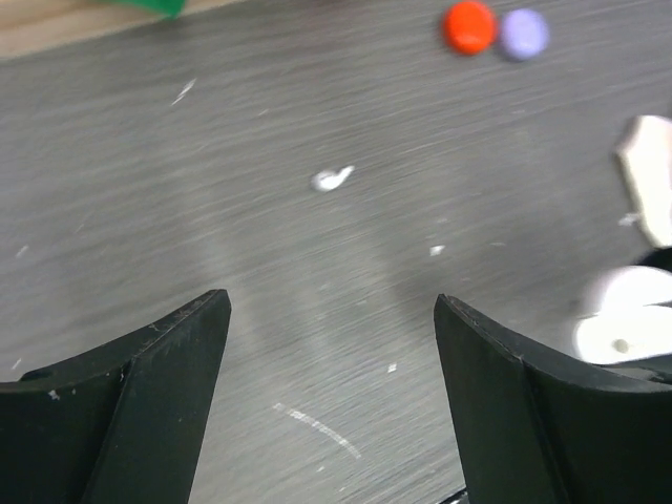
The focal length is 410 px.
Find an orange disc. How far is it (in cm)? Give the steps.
Location: (469, 21)
Endpoints: (443, 27), (496, 27)
Size in the image = 496 - 443 = 53 px
Real size ≈ 5.2 cm
Distance = focal length · real size / size in the image = 410 · 5.2 / 53 = 40.2 cm
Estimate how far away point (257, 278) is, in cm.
31.1
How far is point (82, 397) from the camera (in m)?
0.063
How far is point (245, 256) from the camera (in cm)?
31.0
